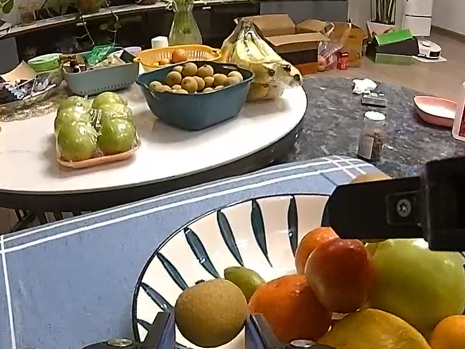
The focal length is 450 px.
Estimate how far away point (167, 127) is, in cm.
74.0
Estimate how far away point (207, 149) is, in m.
0.661
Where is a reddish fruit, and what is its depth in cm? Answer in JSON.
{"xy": [340, 275], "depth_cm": 17.6}
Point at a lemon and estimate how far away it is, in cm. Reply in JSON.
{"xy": [375, 337], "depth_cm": 15.9}
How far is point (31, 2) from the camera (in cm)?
203.9
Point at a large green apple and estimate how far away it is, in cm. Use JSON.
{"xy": [420, 287], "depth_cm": 17.8}
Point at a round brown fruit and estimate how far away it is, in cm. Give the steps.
Pixel: (211, 313)
Opposite edges: (197, 284), (226, 343)
Size in the image = sqrt((226 - 197)^2 + (343 - 284)^2) = 66 px
Actual size ≈ 2.2 cm
Depth = focal length * actual size / size in the image = 450 * 2.2 / 66 = 15.0 cm
